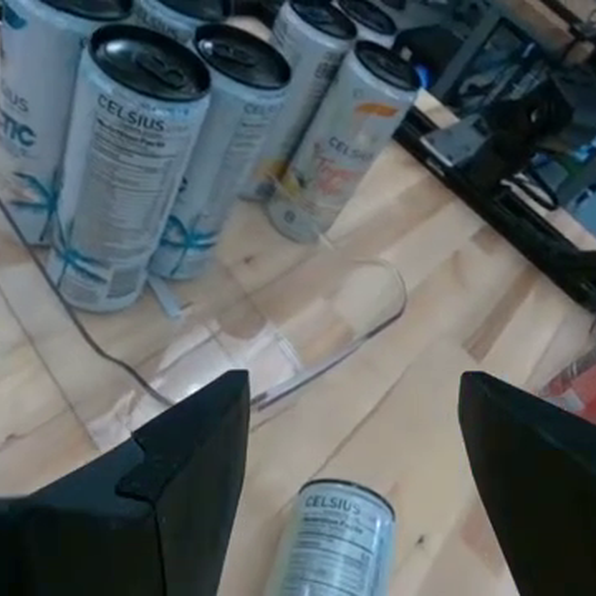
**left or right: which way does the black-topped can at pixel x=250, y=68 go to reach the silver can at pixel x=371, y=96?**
right

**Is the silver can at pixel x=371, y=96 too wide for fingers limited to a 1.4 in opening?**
Yes

